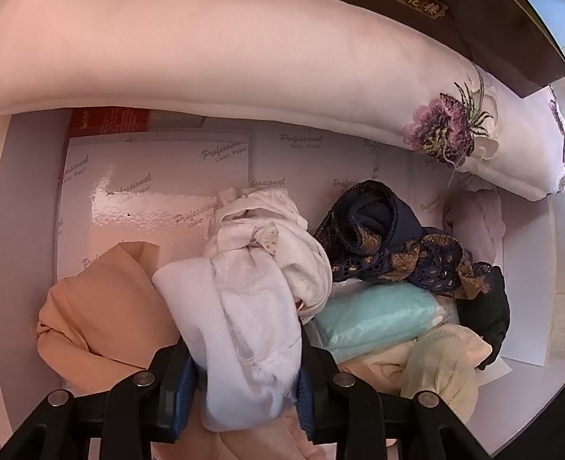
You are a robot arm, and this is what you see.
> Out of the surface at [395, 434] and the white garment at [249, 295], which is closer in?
The surface at [395, 434].
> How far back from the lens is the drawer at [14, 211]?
I'd estimate 0.097 meters.
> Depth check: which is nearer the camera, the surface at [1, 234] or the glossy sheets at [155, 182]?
The surface at [1, 234] is closest.
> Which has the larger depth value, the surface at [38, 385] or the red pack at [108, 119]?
It would be the red pack at [108, 119].
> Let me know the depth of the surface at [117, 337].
Somewhere near 0.117 meters.
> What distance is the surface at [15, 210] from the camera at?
Maybe 0.098 meters.
